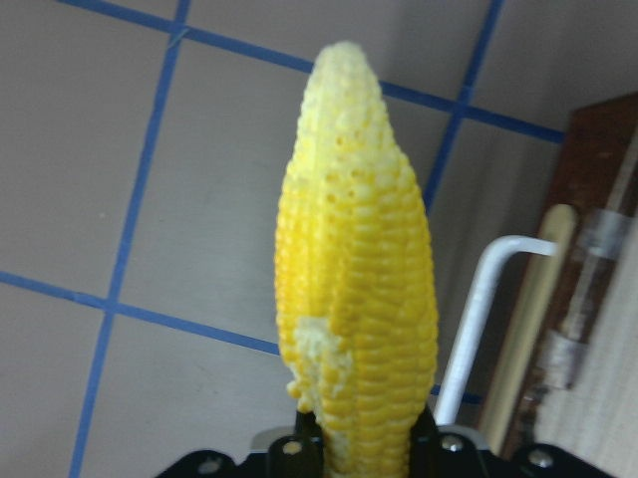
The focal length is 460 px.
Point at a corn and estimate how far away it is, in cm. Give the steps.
Position in the image: (355, 283)
Edges: (275, 265), (430, 256)
Apparent size = √((430 - 275)² + (265 - 256)²) = 155 px
Actual size ≈ 4.0 cm
Depth = focal length × actual size / apparent size = 460 × 4.0 / 155 = 11.9 cm
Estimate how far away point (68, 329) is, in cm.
40.6
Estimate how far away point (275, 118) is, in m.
0.375
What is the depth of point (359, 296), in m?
0.109
